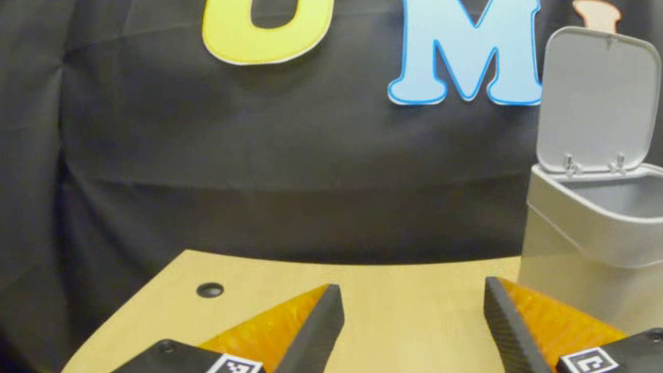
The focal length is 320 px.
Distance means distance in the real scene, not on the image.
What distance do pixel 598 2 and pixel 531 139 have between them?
52.9 cm

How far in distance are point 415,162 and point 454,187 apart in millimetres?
106

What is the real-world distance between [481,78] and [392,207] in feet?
1.193

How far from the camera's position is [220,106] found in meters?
0.629

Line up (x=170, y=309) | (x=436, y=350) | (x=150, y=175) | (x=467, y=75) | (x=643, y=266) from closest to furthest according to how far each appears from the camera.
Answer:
(x=643, y=266), (x=436, y=350), (x=170, y=309), (x=467, y=75), (x=150, y=175)

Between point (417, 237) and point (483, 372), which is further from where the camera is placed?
point (417, 237)

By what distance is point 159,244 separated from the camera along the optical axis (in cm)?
74.6

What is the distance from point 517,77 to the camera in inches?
21.98

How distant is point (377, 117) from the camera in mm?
606

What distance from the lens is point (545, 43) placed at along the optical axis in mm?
542

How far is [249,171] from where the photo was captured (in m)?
0.661

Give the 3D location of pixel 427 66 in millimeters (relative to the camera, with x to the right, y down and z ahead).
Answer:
(187, -272, 572)

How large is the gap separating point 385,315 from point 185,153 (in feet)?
1.804

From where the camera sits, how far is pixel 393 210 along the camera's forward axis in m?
0.655

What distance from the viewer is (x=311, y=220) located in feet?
2.230

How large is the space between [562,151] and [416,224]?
38.5 cm

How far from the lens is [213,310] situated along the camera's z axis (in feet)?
1.599

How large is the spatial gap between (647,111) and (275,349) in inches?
19.95

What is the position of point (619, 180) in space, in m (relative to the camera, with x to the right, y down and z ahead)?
(0.374, 0.005, 0.290)

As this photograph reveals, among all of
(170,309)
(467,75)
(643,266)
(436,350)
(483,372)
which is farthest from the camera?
(467,75)

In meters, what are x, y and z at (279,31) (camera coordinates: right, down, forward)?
(-0.124, -0.356, 0.583)

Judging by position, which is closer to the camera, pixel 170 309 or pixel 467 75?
pixel 170 309
